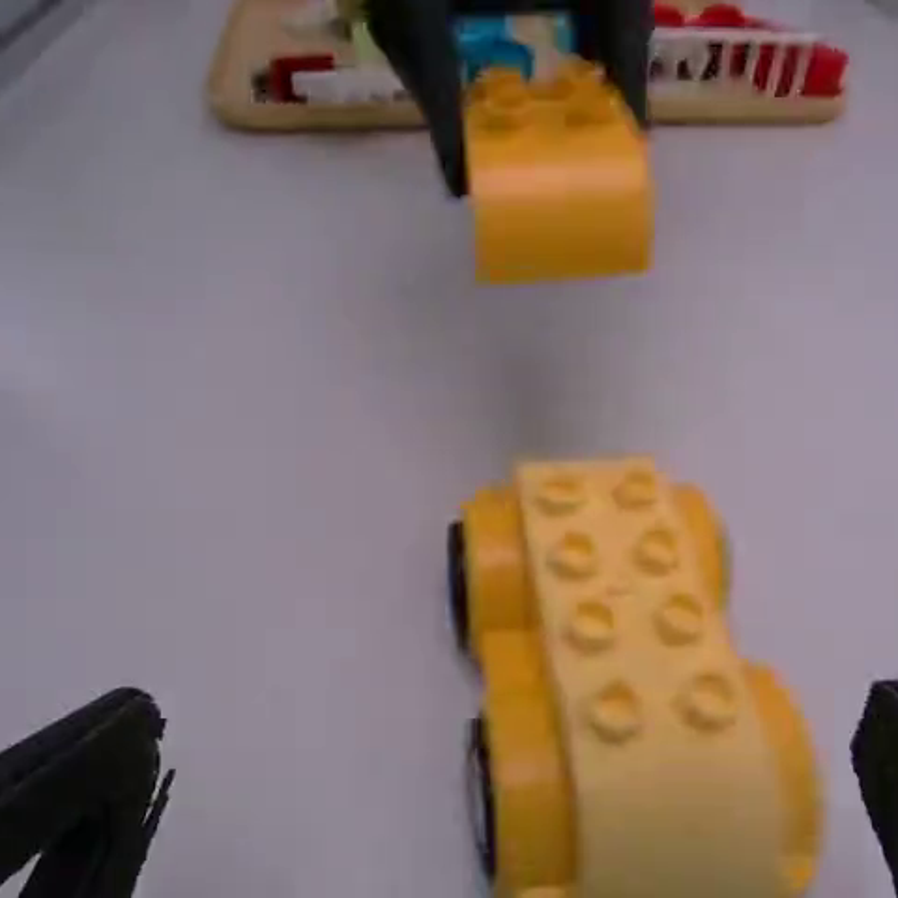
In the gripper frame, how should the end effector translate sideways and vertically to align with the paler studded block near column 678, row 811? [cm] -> right by 2.5 cm and down by 2.5 cm
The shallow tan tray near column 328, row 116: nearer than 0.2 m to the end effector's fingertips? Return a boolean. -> false
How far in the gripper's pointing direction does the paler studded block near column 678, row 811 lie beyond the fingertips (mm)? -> roughly 7 mm
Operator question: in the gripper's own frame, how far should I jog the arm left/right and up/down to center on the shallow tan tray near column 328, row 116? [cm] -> left by 9.6 cm and up by 6.7 cm
